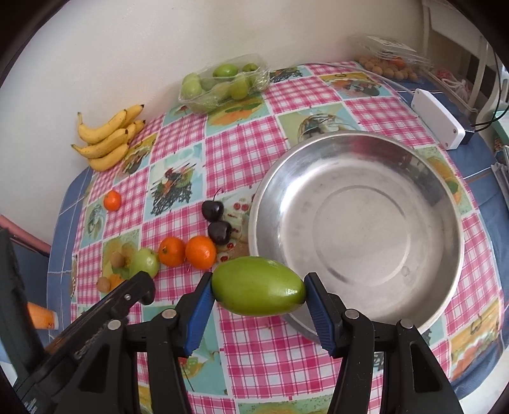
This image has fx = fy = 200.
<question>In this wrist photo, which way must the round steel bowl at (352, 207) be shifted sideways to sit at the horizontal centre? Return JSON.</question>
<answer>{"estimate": "left"}</answer>
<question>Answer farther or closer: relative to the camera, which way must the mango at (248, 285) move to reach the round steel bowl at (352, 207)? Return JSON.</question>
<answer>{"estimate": "farther"}</answer>
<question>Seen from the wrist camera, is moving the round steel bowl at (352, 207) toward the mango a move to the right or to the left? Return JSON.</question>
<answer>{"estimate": "left"}</answer>
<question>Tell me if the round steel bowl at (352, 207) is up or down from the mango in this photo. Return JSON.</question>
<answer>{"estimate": "up"}</answer>
